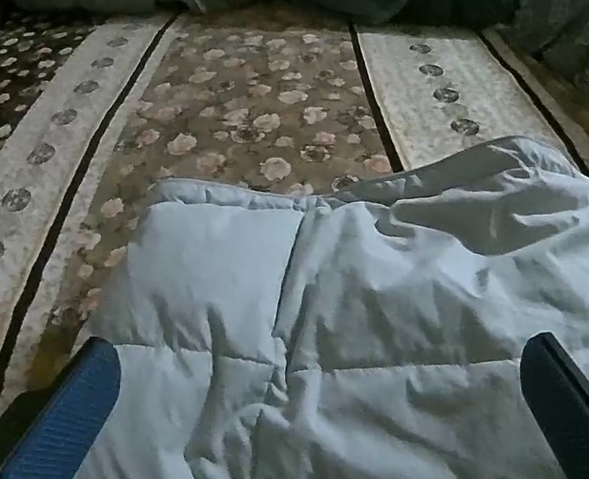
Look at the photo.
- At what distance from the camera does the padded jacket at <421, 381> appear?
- 24.8 cm
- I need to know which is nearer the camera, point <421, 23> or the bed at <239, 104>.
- the bed at <239, 104>
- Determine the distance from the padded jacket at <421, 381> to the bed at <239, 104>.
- 58.0 cm
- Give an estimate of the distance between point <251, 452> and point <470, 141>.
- 58.2 cm
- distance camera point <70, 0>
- 102.5 cm
